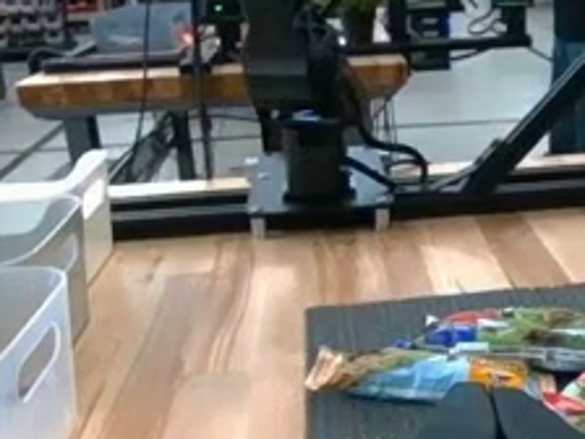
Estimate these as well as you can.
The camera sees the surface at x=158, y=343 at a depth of 23 inches.
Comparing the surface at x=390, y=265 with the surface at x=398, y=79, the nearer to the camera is the surface at x=390, y=265.
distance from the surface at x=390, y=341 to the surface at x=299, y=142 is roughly 11 inches
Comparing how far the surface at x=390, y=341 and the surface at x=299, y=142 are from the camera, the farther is the surface at x=299, y=142.
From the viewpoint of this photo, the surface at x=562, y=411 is 15 inches away.
